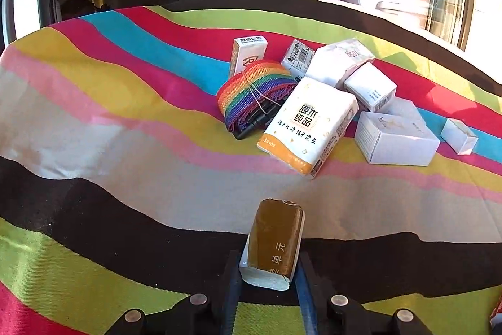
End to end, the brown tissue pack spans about 1.8 inches.
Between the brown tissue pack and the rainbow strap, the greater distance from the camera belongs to the rainbow strap.
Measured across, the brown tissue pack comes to 1.0 inches.
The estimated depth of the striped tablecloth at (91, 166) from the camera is 4.5 inches.
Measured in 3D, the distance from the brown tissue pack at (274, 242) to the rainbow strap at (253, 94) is 5.3 inches.
